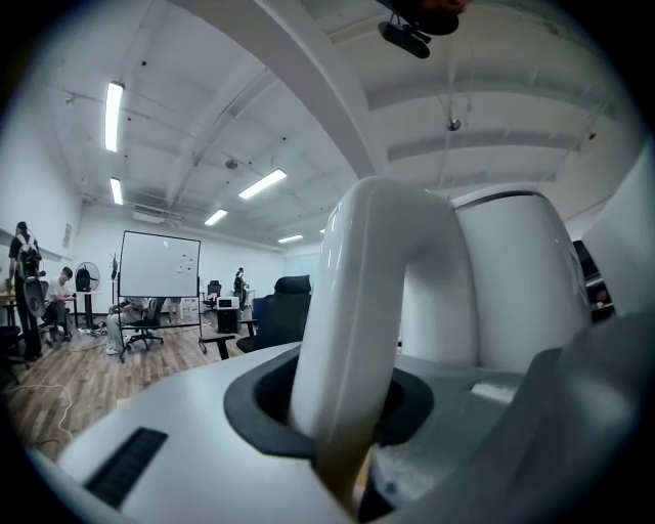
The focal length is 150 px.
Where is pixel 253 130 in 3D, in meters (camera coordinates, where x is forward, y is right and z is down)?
(2.058, -1.290, -2.350)

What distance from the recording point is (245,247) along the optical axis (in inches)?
226.24

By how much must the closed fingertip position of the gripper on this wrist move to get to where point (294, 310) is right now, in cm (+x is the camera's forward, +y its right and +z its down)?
(103.3, -25.8, 30.3)

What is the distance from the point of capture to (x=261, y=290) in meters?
6.119

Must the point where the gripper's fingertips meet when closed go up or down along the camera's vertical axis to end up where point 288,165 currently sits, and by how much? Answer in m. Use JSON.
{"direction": "up", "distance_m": 2.327}

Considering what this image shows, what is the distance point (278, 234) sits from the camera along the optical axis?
6576mm

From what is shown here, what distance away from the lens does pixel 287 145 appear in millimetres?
2556

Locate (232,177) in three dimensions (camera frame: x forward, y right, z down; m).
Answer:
(3.223, -2.348, -2.168)

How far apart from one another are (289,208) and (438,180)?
4.746 m

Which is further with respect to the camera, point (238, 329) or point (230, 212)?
point (230, 212)

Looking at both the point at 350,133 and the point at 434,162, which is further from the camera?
the point at 434,162

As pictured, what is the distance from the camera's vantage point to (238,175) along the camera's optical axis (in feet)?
10.522

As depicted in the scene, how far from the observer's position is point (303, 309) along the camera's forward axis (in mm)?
1134

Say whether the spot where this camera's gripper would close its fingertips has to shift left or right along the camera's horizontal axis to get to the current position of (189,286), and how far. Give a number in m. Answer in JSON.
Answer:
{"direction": "left", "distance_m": 2.066}

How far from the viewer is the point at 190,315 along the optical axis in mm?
3698

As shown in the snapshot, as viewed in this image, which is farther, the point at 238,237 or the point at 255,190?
the point at 238,237

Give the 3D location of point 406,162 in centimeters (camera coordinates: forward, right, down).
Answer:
(292.1, 181.8, -232.6)

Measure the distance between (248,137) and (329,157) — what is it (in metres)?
1.671

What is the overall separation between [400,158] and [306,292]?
3.364 meters

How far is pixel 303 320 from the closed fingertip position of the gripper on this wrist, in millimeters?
1054

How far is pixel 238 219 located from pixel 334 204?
367.7cm

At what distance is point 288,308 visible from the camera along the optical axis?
3.817ft

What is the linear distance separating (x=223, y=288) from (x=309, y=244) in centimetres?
376.8

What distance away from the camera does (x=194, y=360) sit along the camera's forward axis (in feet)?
4.903

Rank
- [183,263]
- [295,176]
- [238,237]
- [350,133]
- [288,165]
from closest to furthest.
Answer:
1. [350,133]
2. [183,263]
3. [288,165]
4. [295,176]
5. [238,237]

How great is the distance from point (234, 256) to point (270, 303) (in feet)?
17.191

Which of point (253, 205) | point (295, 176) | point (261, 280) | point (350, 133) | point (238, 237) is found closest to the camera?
point (350, 133)
